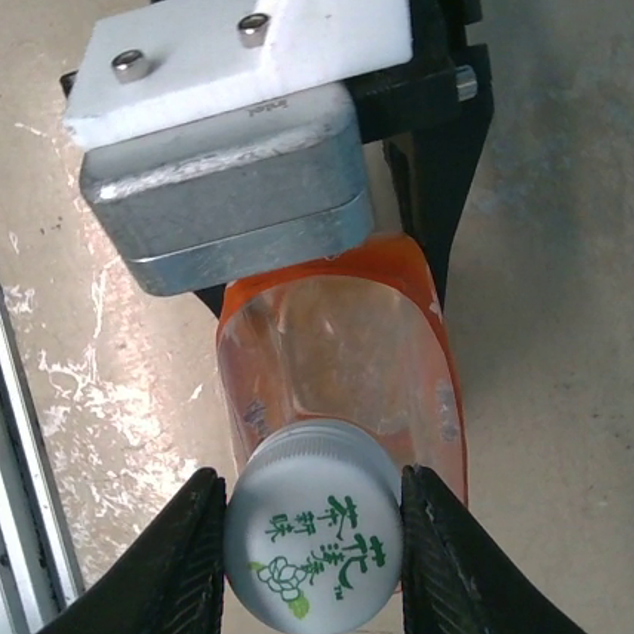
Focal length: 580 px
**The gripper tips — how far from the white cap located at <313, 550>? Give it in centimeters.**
0.8 cm

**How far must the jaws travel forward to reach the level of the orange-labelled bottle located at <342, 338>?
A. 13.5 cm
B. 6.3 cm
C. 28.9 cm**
B. 6.3 cm

